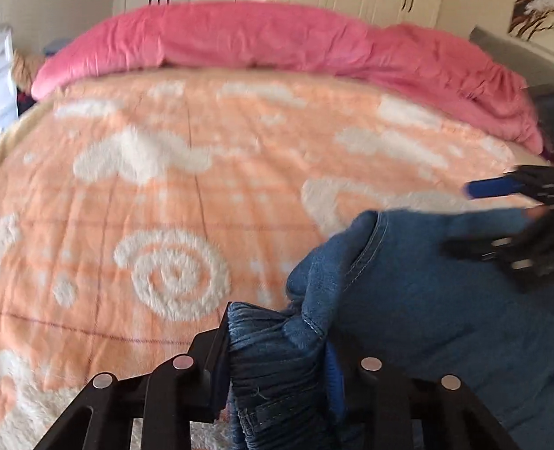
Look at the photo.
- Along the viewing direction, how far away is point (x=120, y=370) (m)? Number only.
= 0.101
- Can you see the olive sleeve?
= nope
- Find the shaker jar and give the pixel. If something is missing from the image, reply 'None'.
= None
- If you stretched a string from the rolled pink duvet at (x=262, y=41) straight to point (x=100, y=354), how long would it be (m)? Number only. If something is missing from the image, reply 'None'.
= 0.647
